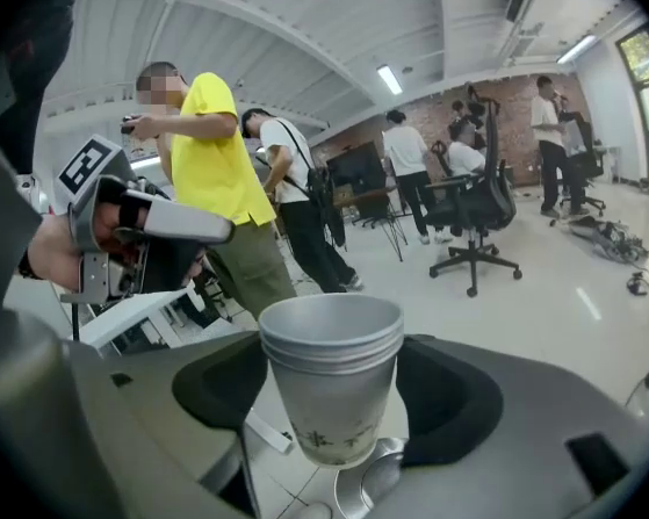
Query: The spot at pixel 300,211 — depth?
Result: The estimated depth of the spot at pixel 300,211 from the camera is 1.03 metres.
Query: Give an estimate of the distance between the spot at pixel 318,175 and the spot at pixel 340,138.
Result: A straight line from the spot at pixel 318,175 to the spot at pixel 340,138 would be 4.21 metres long.
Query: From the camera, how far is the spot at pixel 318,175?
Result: Along the camera's viewing axis, the spot at pixel 318,175 is 0.98 metres out.
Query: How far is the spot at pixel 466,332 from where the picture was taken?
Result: The distance from the camera to the spot at pixel 466,332 is 0.72 metres.
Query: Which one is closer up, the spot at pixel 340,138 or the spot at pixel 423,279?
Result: In the depth comparison of the spot at pixel 340,138 and the spot at pixel 423,279, the closer one is the spot at pixel 423,279.
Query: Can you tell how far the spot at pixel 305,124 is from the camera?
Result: The distance between the lens and the spot at pixel 305,124 is 3.64 metres.
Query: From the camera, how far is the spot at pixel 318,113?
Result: Looking through the camera, the spot at pixel 318,113 is about 3.30 metres away.
